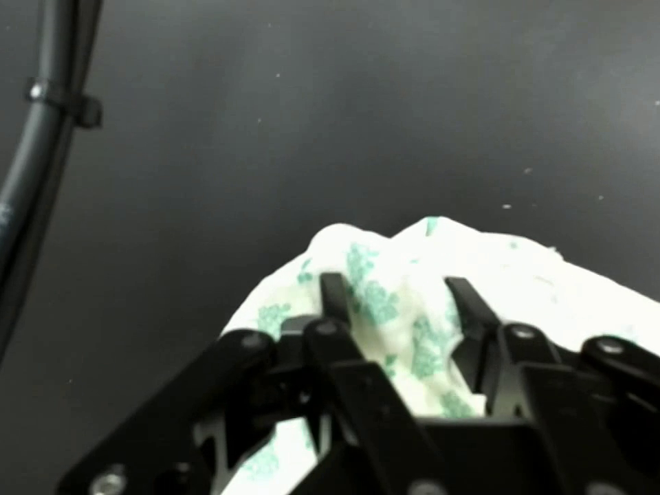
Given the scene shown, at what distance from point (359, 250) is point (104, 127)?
0.11 meters

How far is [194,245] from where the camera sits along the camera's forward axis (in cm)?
18.8

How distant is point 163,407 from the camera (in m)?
0.09

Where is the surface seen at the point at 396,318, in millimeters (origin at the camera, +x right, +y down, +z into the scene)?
(20, 21, 153)

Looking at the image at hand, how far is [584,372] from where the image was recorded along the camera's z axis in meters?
0.12

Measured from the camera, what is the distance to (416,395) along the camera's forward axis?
0.16m

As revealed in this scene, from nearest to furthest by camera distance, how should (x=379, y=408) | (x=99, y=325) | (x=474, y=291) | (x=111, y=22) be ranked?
(x=379, y=408)
(x=474, y=291)
(x=111, y=22)
(x=99, y=325)

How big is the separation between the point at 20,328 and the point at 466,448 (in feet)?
0.63

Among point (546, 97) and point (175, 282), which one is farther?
point (175, 282)

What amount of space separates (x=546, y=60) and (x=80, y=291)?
189 millimetres

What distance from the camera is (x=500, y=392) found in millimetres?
126

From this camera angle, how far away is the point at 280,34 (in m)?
0.17

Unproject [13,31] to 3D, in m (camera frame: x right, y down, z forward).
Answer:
(-0.117, -0.080, 0.182)

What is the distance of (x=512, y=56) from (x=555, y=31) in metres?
0.01

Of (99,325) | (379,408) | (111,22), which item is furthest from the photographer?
(99,325)

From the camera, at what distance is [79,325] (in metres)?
0.20

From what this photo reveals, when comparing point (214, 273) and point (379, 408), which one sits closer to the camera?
point (379, 408)

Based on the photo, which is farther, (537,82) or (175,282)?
(175,282)

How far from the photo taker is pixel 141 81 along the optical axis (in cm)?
18.0

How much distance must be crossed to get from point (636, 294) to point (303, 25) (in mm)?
139

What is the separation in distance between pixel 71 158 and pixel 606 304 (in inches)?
7.58

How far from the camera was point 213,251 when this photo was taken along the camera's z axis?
18.8 cm

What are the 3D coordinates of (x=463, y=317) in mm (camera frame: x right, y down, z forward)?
(40, 21, 154)
